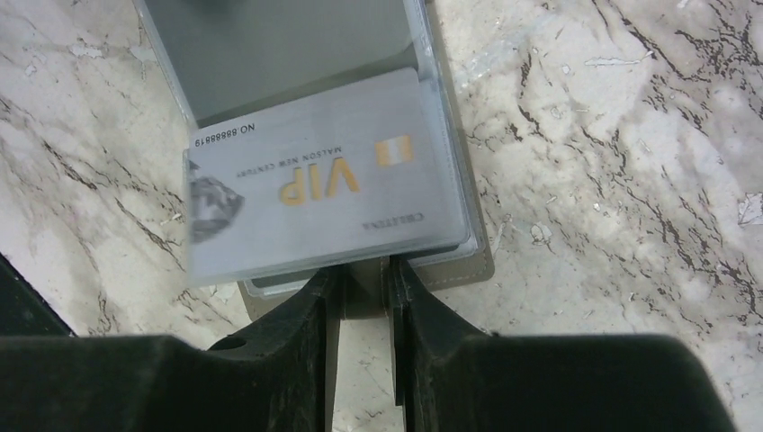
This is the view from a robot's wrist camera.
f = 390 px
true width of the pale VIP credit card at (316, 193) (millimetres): 55
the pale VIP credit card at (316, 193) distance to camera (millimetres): 122
